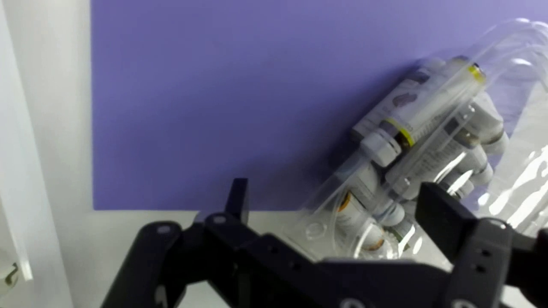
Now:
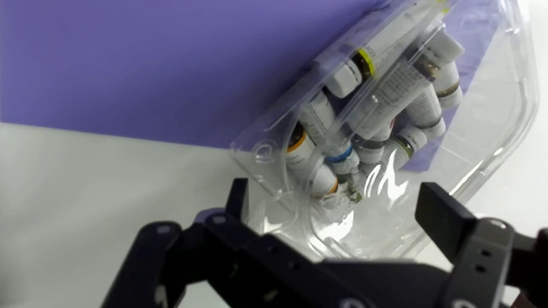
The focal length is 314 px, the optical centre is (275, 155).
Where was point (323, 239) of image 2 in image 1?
hidden
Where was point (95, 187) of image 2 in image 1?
hidden
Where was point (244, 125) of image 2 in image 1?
[292, 188]
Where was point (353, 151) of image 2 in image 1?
[399, 207]
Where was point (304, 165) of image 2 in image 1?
[352, 223]
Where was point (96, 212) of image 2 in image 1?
hidden
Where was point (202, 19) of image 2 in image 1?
[251, 107]
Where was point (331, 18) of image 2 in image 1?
[368, 86]
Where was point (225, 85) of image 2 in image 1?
[274, 157]
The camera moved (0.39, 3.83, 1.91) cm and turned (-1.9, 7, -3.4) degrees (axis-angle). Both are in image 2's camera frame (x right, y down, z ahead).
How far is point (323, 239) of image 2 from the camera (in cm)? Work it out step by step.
Match in image 1: hidden, so can't triangulate
Depth: about 29.3 cm
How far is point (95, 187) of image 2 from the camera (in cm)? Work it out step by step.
Match in image 1: hidden, so can't triangulate
Depth: about 19.7 cm
